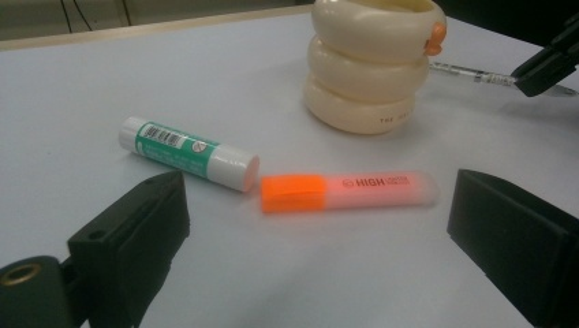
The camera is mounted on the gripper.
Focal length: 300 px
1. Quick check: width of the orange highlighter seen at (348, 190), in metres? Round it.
0.02m
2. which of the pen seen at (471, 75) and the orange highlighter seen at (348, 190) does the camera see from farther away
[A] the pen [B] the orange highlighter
[A] the pen
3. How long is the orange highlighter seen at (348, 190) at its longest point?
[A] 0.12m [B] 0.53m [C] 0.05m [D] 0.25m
[A] 0.12m
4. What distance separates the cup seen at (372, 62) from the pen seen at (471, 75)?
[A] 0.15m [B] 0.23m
[A] 0.15m
